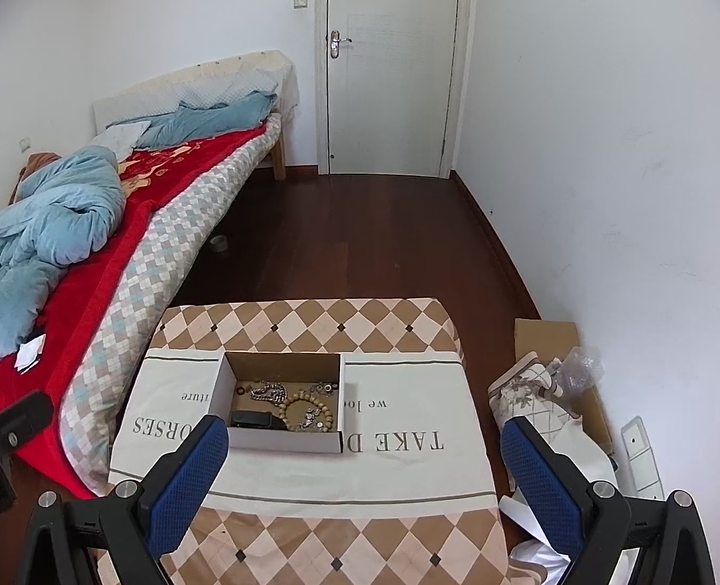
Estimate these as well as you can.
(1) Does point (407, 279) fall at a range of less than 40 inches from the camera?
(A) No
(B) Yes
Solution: (A)
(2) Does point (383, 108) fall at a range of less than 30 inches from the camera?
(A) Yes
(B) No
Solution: (B)
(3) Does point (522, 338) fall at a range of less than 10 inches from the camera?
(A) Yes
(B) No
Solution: (B)
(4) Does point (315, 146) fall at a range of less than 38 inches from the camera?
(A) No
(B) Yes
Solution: (A)
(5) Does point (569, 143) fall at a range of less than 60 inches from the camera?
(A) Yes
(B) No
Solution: (A)
